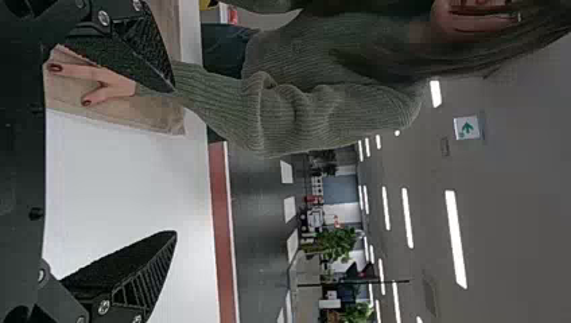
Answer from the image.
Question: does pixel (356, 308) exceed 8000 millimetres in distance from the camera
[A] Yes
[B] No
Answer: [A] Yes

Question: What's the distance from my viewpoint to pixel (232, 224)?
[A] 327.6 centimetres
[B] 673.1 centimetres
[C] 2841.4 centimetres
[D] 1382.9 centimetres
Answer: [A] 327.6 centimetres

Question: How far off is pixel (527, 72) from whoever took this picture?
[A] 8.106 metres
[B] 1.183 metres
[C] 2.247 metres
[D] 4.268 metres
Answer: [C] 2.247 metres

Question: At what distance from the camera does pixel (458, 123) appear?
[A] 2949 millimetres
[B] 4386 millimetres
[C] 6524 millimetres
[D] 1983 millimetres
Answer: [A] 2949 millimetres

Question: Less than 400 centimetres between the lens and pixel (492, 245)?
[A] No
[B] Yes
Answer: [B] Yes

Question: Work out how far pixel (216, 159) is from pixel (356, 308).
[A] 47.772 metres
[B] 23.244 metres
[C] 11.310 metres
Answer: [C] 11.310 metres

